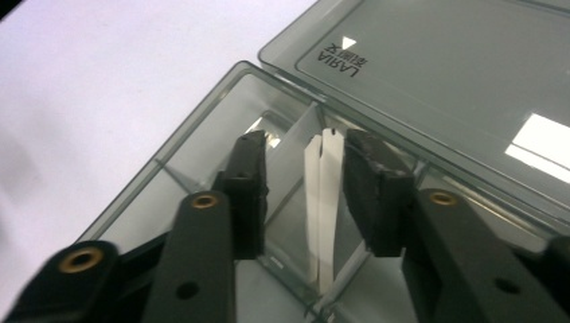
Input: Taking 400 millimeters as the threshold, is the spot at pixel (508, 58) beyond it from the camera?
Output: no
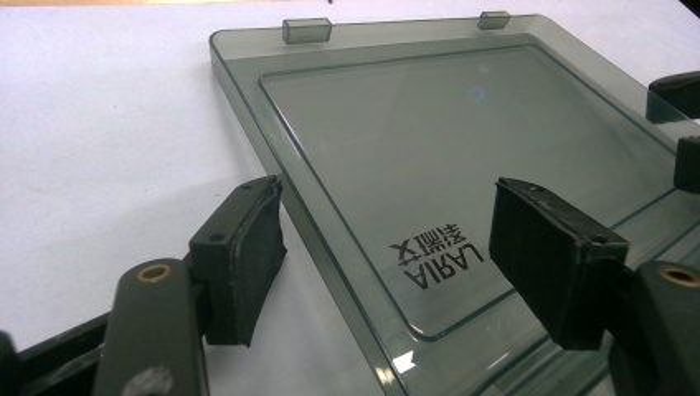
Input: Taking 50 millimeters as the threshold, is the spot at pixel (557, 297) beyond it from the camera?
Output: yes
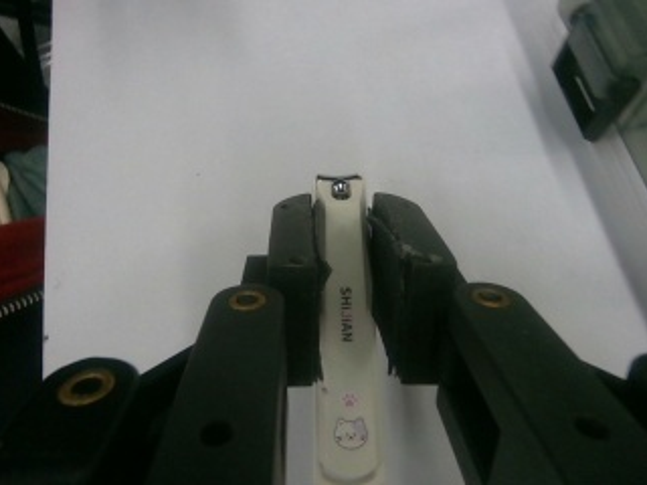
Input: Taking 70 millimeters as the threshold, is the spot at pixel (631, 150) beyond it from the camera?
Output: yes
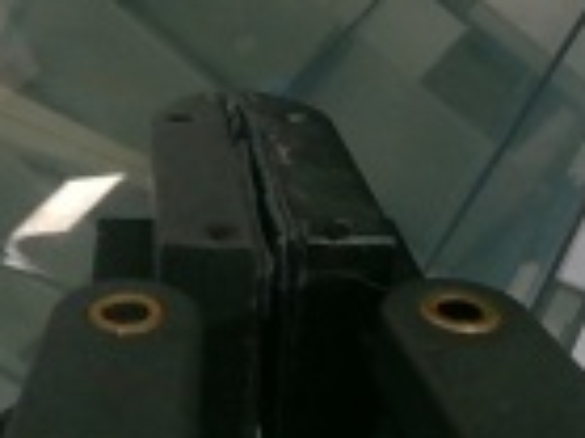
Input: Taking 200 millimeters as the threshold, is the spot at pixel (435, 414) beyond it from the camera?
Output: no
